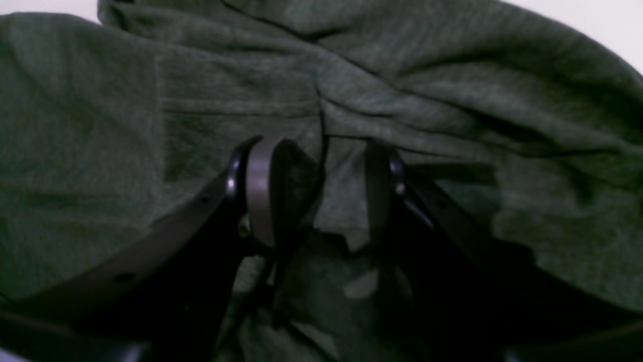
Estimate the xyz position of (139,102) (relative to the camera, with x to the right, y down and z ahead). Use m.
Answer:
(-0.089, -0.038, 0.133)

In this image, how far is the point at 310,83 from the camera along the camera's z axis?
0.108 metres

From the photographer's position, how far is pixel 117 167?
0.150 metres

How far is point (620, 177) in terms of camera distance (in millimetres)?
86

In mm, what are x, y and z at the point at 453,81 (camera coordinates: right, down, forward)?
(45, -34, 94)

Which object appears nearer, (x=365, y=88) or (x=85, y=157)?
(x=365, y=88)

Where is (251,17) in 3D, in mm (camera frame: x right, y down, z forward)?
(-29, -67, 113)

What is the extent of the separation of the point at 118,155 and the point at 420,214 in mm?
157

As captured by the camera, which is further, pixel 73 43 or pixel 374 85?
pixel 73 43

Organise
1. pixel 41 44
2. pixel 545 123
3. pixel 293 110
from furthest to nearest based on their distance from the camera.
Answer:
pixel 41 44 → pixel 293 110 → pixel 545 123

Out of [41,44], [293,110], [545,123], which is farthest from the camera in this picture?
[41,44]

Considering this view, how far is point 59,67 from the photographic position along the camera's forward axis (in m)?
0.147

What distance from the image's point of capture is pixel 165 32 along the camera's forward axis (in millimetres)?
123

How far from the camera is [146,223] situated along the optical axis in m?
0.148

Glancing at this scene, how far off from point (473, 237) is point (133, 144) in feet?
0.519

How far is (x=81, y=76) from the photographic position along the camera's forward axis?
0.143m

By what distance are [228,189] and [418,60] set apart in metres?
0.076

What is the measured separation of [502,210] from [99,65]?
193mm

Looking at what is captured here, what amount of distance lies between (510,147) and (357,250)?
0.221ft

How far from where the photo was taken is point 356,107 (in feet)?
0.342

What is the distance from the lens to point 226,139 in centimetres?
12.1

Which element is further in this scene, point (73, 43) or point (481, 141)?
point (73, 43)

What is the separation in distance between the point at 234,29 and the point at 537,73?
111mm
